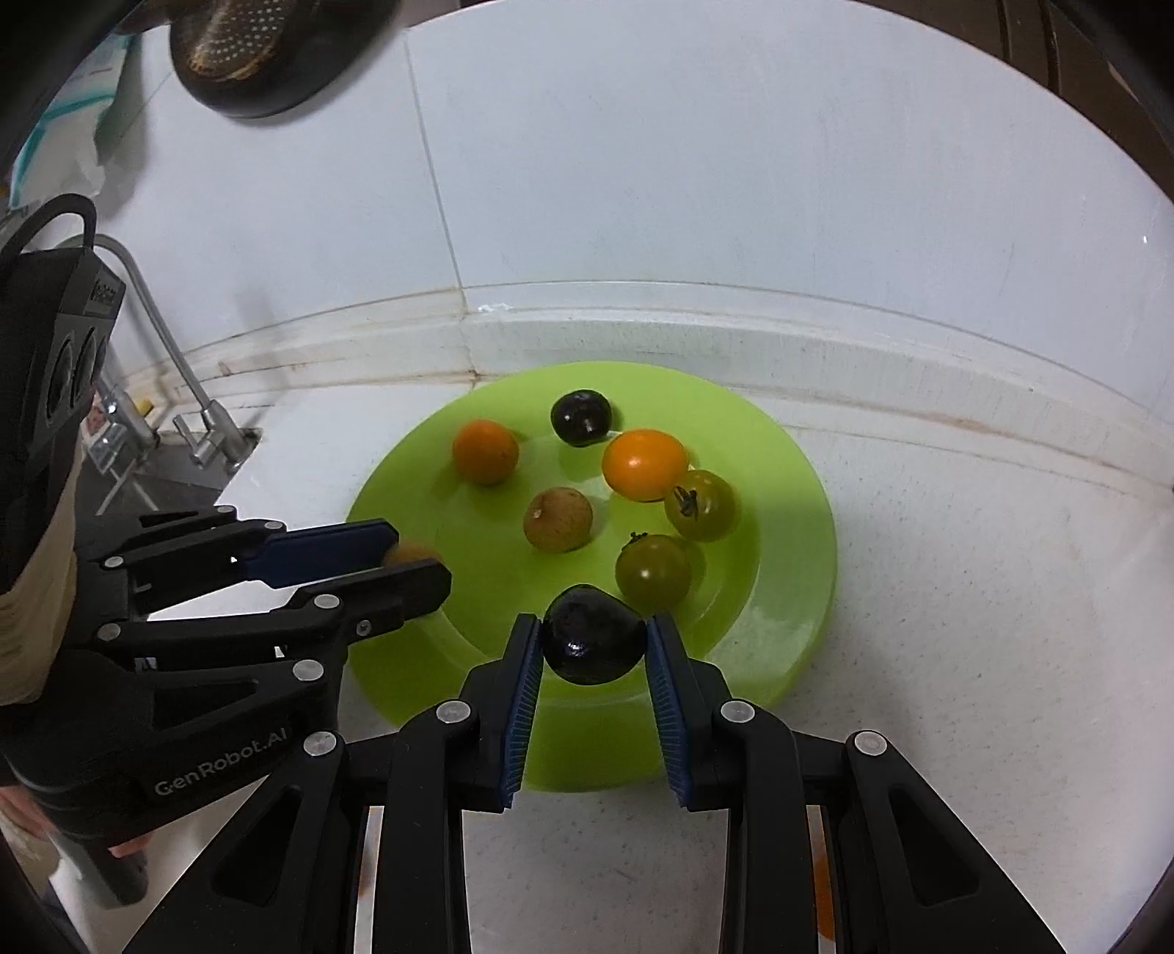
Input: Tell me the move, in the camera's own directions (left/right, up/down, forward/back), that brings the yellow-green tomato located at [703, 505] to where the green fruit located at [654, 574] is. Use centimetres.
Output: left 2.1, down 2.4, back 1.5
Input: Robot gripper fingers open to 5.6 cm: is the dark fruit located at [593, 637] too wide to fit between them?
Output: No
Input: How must the green fruit located at [654, 574] translate in the camera frame (left/right, up/down, forward/back) to arrive where the dark fruit located at [593, 637] is? Use centimetres.
Output: left 2.1, down 0.8, back 4.7
Input: What should the robot do to move the yellow-green tomato located at [703, 505] to where the plate located at [756, 607] is? Give the distances along the camera's left/right, up/down and forward/back. Use centimetres.
Output: right 1.7, down 3.8, back 1.5
